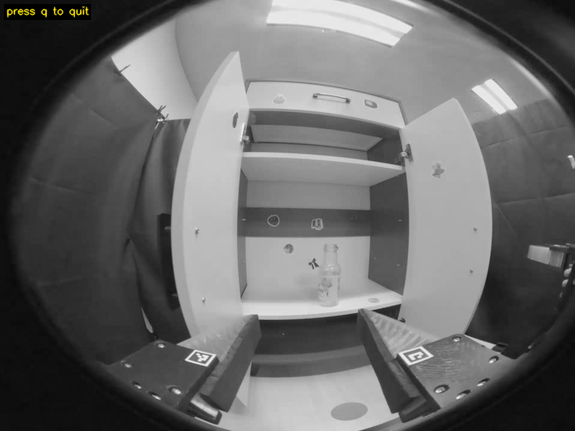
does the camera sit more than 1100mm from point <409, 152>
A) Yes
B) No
B
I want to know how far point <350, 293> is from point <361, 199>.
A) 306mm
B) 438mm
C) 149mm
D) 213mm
B
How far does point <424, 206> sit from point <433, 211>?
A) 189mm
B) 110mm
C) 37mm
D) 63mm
C
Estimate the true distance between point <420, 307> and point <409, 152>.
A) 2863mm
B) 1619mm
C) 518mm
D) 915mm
C
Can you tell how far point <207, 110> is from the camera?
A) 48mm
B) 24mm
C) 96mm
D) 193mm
D
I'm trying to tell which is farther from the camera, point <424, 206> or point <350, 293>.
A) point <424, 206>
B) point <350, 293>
B
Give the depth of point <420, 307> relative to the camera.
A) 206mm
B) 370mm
B
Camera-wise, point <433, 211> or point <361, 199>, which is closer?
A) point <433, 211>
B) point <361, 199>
A
